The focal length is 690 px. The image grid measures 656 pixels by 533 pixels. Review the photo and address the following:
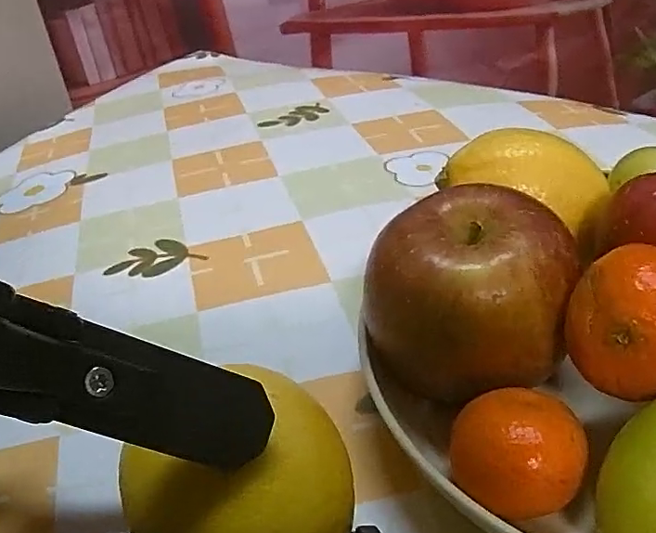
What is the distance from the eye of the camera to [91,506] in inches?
7.69

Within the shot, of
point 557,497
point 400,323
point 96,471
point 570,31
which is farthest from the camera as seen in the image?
point 570,31

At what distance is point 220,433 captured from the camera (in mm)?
124

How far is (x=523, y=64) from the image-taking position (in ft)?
2.964

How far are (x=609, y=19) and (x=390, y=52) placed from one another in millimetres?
329

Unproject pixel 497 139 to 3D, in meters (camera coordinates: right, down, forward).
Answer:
(0.060, -0.045, 0.236)

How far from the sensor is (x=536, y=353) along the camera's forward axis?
0.179 metres

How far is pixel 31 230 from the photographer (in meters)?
0.362

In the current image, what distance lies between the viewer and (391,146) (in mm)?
388

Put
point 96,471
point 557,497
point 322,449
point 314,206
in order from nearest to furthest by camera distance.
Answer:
point 322,449, point 557,497, point 96,471, point 314,206

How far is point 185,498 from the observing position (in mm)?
126

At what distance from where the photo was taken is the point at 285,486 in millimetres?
127

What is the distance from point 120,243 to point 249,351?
0.120 metres

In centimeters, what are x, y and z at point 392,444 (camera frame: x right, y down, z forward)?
(2.0, 5.3, 20.4)

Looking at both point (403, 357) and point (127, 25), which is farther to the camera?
point (127, 25)

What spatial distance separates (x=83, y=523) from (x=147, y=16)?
0.715m

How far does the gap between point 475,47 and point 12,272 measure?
28.47 inches

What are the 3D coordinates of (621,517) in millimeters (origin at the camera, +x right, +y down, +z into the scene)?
(70, 55, 143)

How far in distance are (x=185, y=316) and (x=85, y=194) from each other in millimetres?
158

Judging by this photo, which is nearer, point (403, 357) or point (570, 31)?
point (403, 357)

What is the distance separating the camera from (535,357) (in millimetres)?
179

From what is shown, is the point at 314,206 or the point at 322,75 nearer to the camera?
the point at 314,206

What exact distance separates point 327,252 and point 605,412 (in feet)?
0.466
